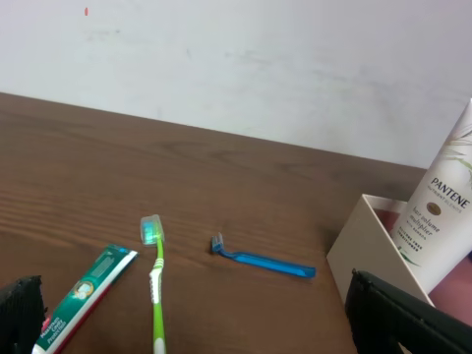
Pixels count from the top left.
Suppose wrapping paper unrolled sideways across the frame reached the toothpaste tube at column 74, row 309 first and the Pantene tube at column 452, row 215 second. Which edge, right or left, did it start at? left
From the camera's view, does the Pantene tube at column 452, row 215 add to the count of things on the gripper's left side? no
